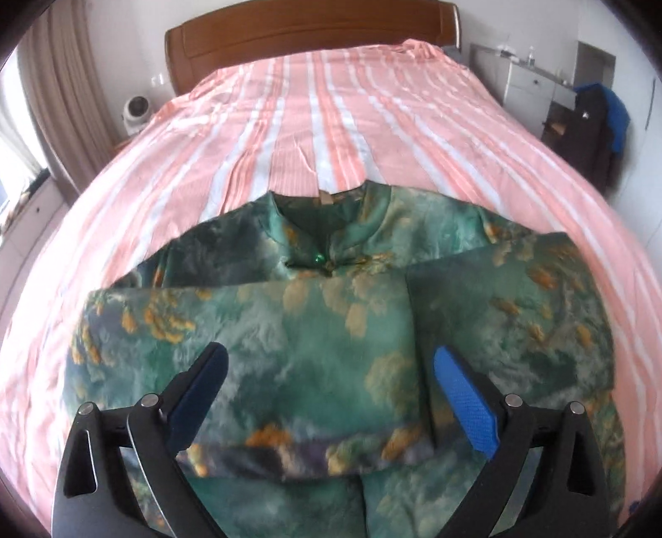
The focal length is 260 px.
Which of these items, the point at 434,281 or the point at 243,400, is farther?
the point at 434,281

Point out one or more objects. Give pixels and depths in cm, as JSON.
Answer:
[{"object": "small fan", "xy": [137, 113], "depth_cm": 116.5}, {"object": "green jacket", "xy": [332, 331], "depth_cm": 17.5}]

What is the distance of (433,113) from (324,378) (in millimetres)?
782

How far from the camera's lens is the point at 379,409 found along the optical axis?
0.136 m

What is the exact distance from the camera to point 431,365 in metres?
0.167

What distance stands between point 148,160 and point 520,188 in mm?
878

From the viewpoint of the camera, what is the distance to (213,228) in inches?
11.03

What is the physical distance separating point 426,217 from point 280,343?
0.703 ft

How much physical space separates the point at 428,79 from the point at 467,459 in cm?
138.2

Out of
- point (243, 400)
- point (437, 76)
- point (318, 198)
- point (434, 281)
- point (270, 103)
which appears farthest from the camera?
point (437, 76)

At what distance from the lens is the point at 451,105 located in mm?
706

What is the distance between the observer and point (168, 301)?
201 mm

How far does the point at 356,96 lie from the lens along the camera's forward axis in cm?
74.5

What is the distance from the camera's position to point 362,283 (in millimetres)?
197

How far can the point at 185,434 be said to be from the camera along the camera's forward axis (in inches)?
2.43

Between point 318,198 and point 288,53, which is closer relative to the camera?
point 318,198

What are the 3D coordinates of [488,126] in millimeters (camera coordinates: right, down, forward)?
(462, -419, 572)

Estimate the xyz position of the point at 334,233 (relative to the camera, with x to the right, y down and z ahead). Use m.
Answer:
(0.004, -0.040, 0.288)
